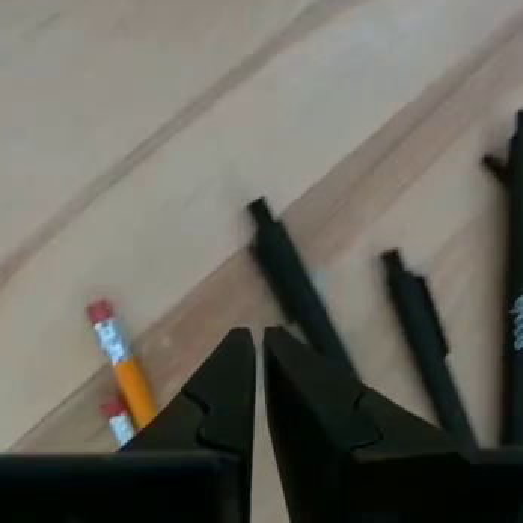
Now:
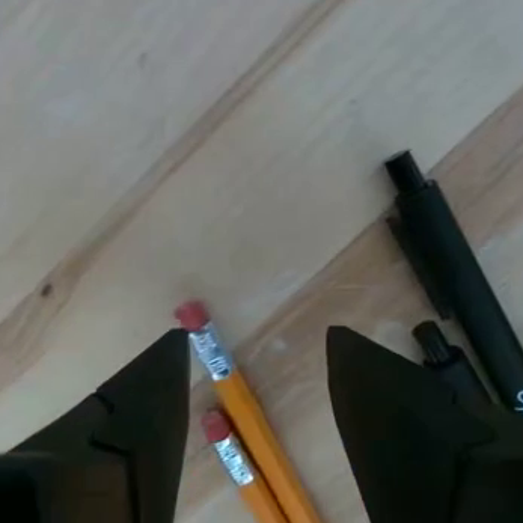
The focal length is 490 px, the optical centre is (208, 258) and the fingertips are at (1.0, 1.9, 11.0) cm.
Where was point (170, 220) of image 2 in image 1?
[87, 236]
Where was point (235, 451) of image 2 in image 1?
[127, 426]
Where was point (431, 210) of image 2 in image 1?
[281, 241]
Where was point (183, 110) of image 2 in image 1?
[102, 157]
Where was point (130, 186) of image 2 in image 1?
[57, 210]
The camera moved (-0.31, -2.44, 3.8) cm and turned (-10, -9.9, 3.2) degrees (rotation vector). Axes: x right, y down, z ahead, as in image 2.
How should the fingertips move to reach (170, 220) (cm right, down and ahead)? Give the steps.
Match in image 1: (87, 236)
Lens distortion: small
Without the rotation = (87, 236) rotated by (10, 9.9, -3.2) degrees = (169, 155)
Disparity in y = 155 - 220 = -65 px
Pixels from centre = 155 - 258 = -103 px
Depth = (focal length · move down - pixels from centre · move ahead) / disparity = (490 · (-2.44) - (-103) · 3.8) / (-65) = (-1195.6 - (-391.4)) / (-65) = -804.2 / (-65) = 12.4 cm
Right of the camera = (x - centre x) · depth / focal length = (170 - 208) · 12.4 / 490 = -1.0 cm
Down from the camera = (y - centre y) · depth / focal length = (220 - 258) · 12.4 / 490 = -1.0 cm
Offset = (right, down, depth) - fingertips = (-1.0, -1.0, 12.4) - (1.0, 1.9, 11.0) = (-2.0, -2.9, 1.4) cm
Is that point where the fingertips would close? no
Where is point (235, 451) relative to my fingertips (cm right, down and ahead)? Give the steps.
Match in image 1: (127, 426)
Lens distortion: small
Without the rotation = (127, 426) rotated by (10, 9.9, -3.2) degrees = (221, 335)
Disparity in y = 335 - 451 = -116 px
Pixels from centre = 335 - 258 = 77 px
Depth = (focal length · move down - pixels from centre · move ahead) / disparity = (490 · (-2.44) - 77 · 3.8) / (-116) = (-1195.6 - 292.6) / (-116) = -1488.2 / (-116) = 12.8 cm
Right of the camera = (x - centre x) · depth / focal length = (235 - 208) · 12.8 / 490 = 0.7 cm
Down from the camera = (y - centre y) · depth / focal length = (451 - 258) · 12.8 / 490 = 5.0 cm
Offset = (right, down, depth) - fingertips = (0.7, 5.0, 12.8) - (1.0, 1.9, 11.0) = (-0.3, 3.1, 1.8) cm
Is that point where the fingertips would close? no
